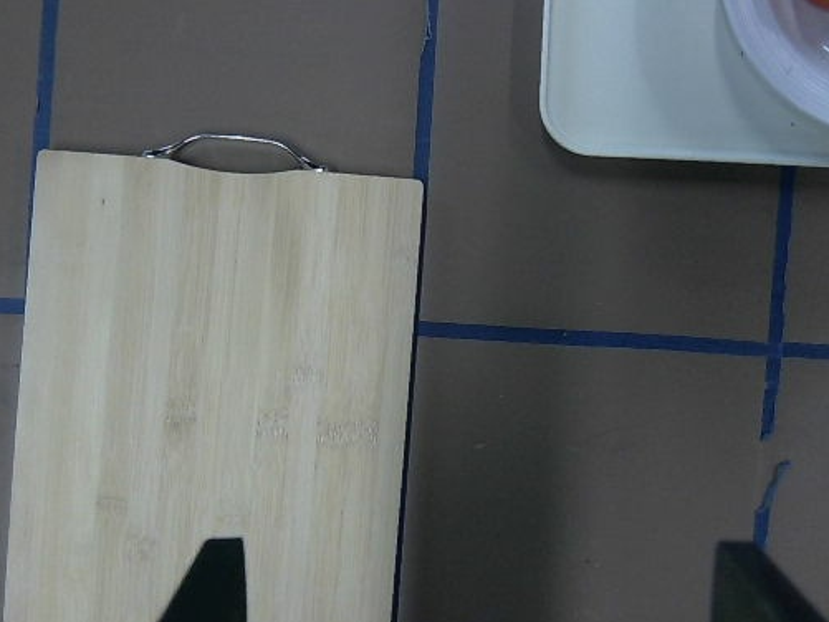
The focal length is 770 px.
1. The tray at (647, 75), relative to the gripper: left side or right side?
right
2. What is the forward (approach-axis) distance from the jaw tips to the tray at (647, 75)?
356 millimeters
